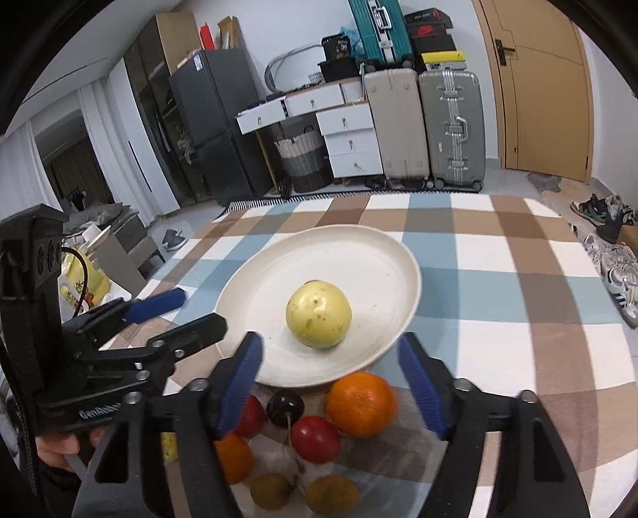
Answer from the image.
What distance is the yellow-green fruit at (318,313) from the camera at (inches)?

7.2

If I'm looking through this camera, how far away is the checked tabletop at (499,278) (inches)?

8.4

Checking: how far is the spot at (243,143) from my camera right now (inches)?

68.8

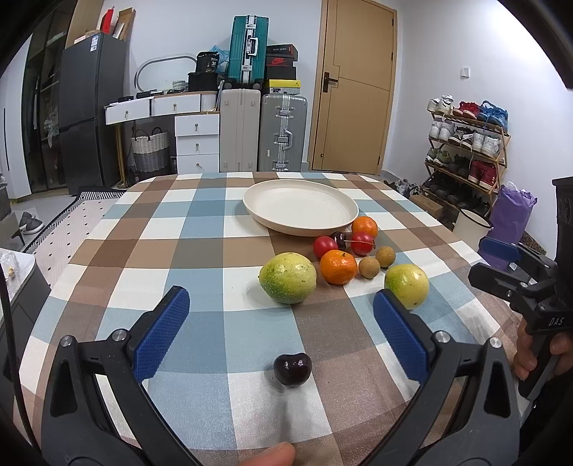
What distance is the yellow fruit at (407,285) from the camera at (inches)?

8.4

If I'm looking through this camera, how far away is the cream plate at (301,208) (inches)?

17.6

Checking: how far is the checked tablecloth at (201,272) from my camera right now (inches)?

10.6

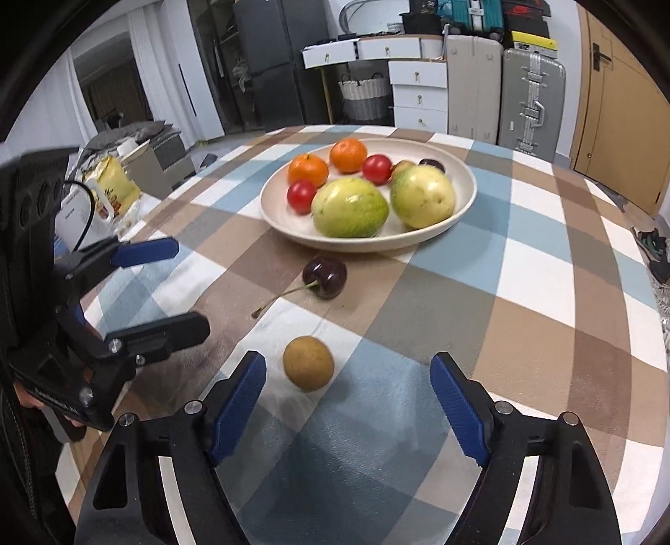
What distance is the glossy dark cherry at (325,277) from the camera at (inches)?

6.6

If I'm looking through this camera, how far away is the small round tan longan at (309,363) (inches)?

4.9

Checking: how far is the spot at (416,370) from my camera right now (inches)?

5.4

